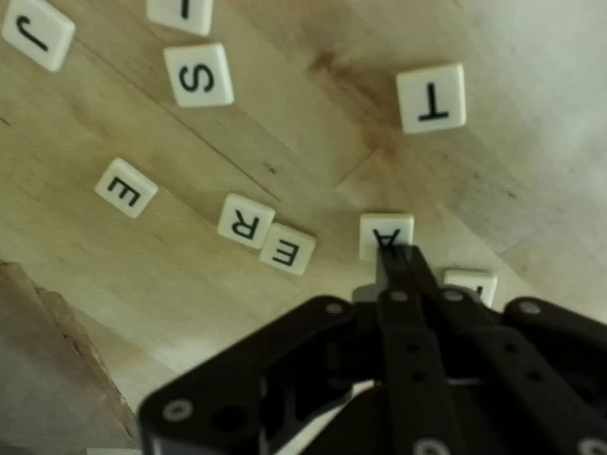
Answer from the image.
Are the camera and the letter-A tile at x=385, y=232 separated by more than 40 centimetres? No
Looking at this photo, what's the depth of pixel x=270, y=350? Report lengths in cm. Around 10.2 centimetres.
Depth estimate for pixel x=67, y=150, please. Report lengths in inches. Around 6.9 inches.
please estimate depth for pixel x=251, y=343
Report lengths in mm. The camera is 105 millimetres from pixel x=251, y=343.
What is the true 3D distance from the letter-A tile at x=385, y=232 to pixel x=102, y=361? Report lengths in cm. 17.3 centimetres or so.
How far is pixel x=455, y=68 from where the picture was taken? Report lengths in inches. Roughly 5.2 inches from the viewpoint.
